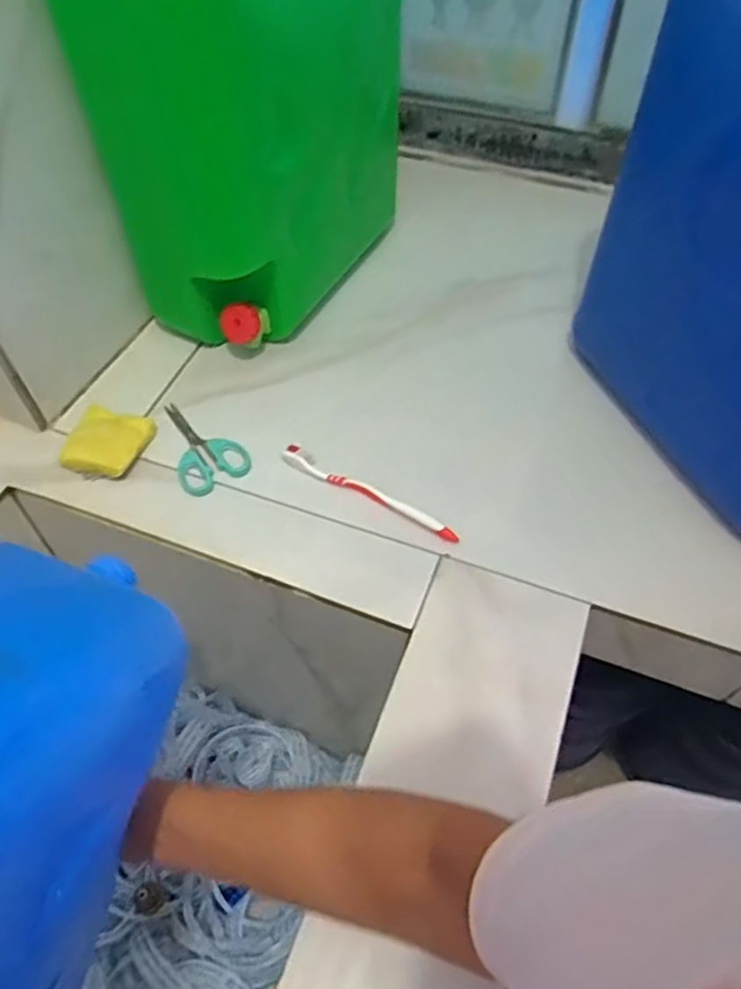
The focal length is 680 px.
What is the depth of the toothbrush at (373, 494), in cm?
61.3
